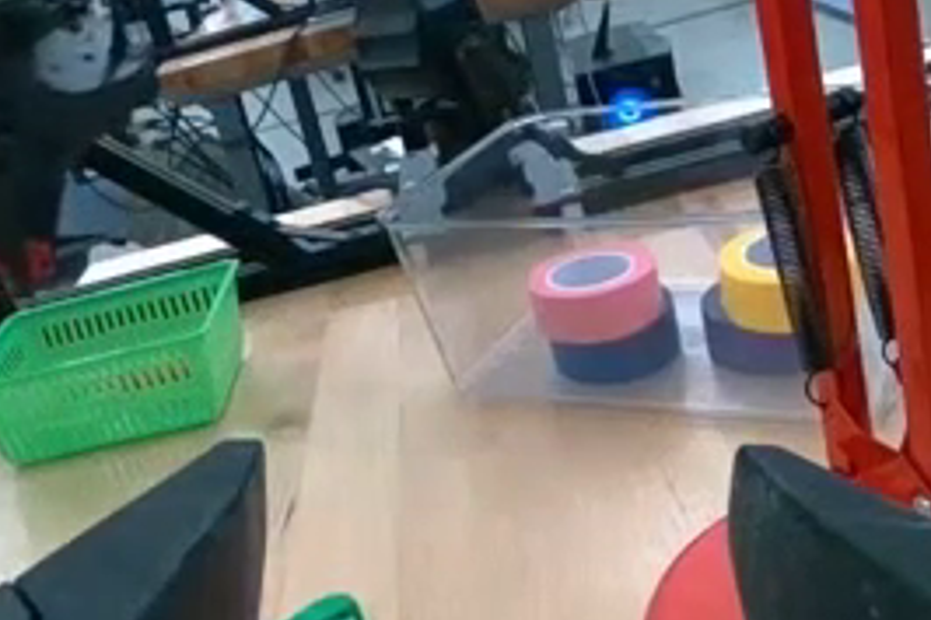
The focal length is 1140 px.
Question: farther from camera: the pink tape roll located at (596,285) or the green basket?
a. the green basket b. the pink tape roll
Answer: a

Question: Determine the physical width of the pink tape roll located at (596,285).
a. 2.1 in b. 4.7 in
Answer: a

Question: How far into the scene is the blue tape roll located at (628,359), counting from the camera?
a. 9.3 in b. 19.5 in
Answer: b

Question: If you stretched a string from the pink tape roll located at (596,285) straight to the green basket located at (106,369), how long would it be?
a. 10.6 in b. 5.2 in
Answer: a

